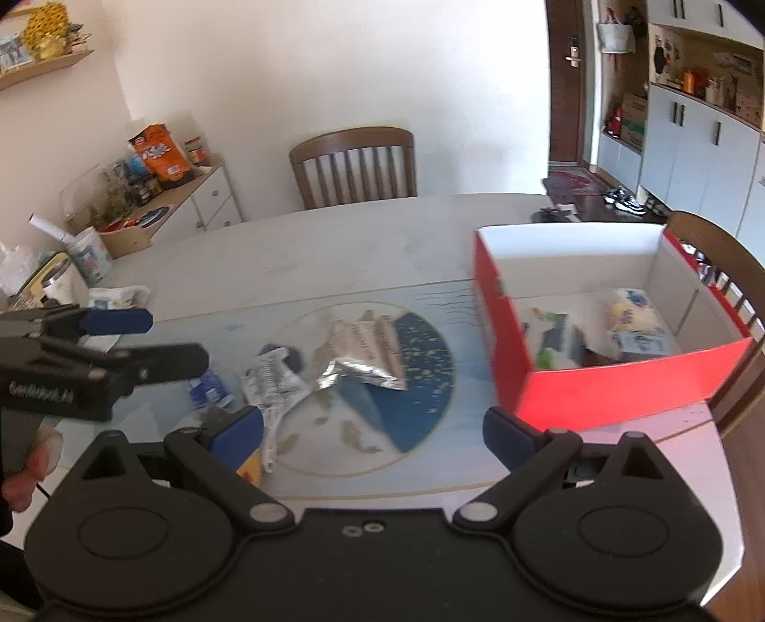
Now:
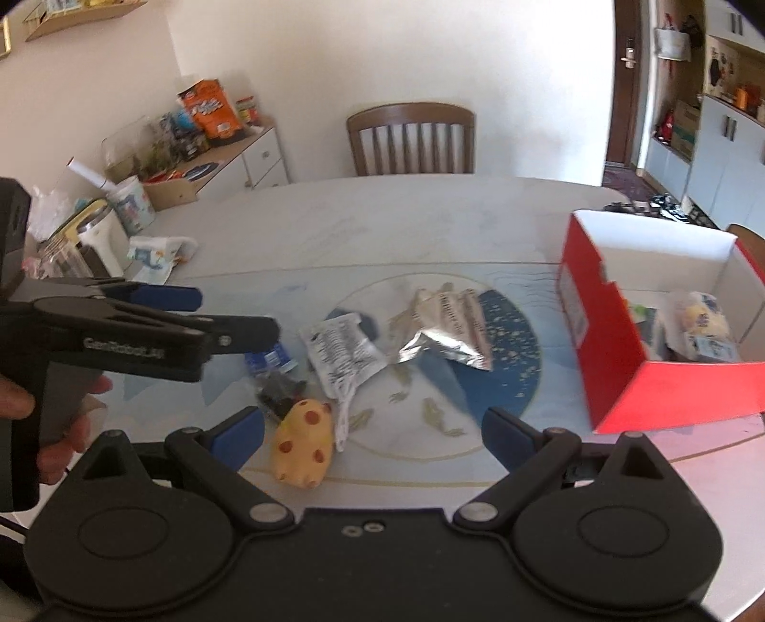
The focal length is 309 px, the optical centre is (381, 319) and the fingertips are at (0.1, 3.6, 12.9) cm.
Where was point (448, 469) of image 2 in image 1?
[365, 483]
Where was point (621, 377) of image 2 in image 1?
[515, 389]
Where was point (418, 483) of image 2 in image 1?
[337, 496]
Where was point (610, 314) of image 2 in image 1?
[506, 327]
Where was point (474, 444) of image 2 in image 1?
[388, 459]
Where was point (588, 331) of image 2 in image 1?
[496, 344]
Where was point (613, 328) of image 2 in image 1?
[509, 341]
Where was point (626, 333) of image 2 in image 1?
[516, 345]
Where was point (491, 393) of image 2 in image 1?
[406, 411]
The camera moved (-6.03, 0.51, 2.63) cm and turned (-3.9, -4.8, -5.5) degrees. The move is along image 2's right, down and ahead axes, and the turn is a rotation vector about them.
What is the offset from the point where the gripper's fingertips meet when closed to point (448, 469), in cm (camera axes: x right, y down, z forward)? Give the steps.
Same point in image 1: (365, 483)
Lens distortion: too large to triangulate
Estimated depth ≈ 22.6 cm
Right of the camera ≈ 5.5 cm
Down from the camera ≈ 12.3 cm
From the fingertips = (right, down, depth) - fingertips = (5.5, 12.3, 22.6) - (0.1, 3.6, 12.9) = (5.4, 8.7, 9.7) cm
Between the fingers? no
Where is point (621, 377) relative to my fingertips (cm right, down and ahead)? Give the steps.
Same point in image 1: (515, 389)
Lens distortion: too large to triangulate
Estimated depth ≈ 16.9 cm
Right of the camera ≈ 17.3 cm
Down from the camera ≈ 4.2 cm
From the fingertips = (right, down, depth) - fingertips = (17.3, 4.2, 16.9) - (0.1, 3.6, 12.9) = (17.2, 0.6, 4.0) cm
Between the fingers? no
